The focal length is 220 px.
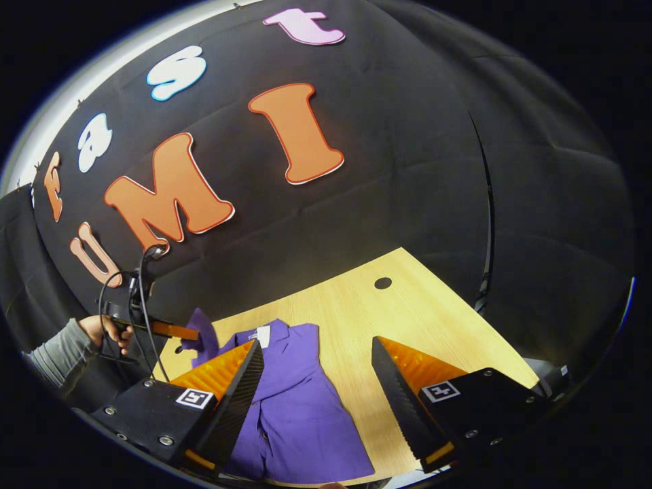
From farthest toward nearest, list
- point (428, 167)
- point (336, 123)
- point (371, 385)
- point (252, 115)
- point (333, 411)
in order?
point (428, 167) → point (336, 123) → point (252, 115) → point (371, 385) → point (333, 411)

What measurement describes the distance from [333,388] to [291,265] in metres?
0.451

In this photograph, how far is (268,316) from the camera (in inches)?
28.14

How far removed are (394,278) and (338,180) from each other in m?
0.371

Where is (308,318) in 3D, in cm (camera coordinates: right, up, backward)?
(-5.0, -25.7, -63.0)

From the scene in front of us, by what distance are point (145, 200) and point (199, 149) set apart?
228 millimetres

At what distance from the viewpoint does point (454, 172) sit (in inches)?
23.71

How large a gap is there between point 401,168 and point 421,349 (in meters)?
0.544

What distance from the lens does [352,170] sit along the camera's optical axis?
1.835 ft

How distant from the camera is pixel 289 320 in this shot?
65.1 cm

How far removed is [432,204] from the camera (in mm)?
666

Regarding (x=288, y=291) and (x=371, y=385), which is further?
(x=288, y=291)

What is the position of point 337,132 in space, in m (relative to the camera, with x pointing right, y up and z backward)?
(0.034, 0.322, -0.488)

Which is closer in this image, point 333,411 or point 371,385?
point 333,411

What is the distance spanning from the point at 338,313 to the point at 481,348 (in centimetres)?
41.0

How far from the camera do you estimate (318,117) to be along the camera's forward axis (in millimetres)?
454

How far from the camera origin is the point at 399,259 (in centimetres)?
73.6

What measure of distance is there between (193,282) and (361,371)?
2.015 feet

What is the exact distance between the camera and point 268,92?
1.279 ft

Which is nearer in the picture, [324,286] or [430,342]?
[430,342]

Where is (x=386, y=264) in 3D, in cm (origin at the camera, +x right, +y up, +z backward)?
(21.0, -7.8, -73.7)

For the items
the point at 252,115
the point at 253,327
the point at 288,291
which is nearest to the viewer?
the point at 252,115

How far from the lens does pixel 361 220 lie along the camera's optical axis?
66.3cm
